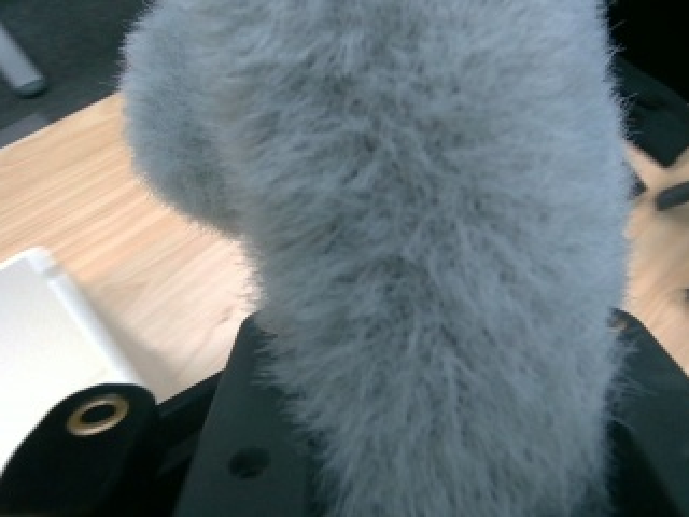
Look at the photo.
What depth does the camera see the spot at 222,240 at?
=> around 387 mm
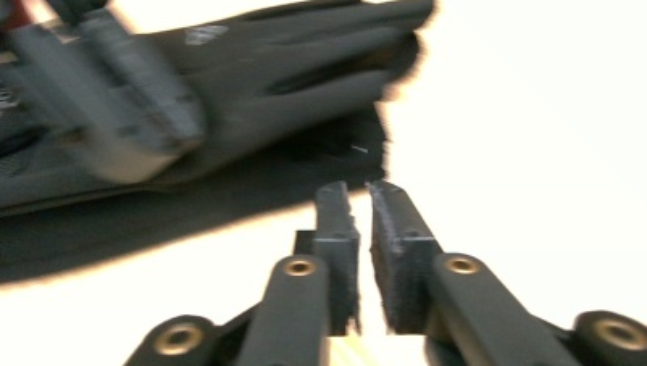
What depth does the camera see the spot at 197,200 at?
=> around 145 mm
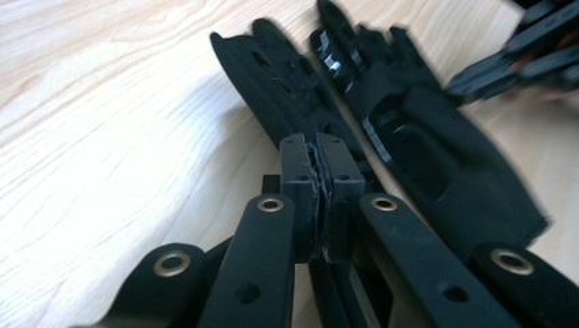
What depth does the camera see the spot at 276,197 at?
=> around 81 mm
